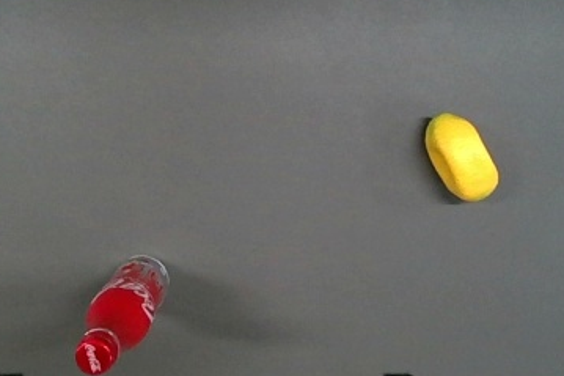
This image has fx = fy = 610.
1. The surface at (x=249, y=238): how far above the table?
Approximately 0.0 cm.
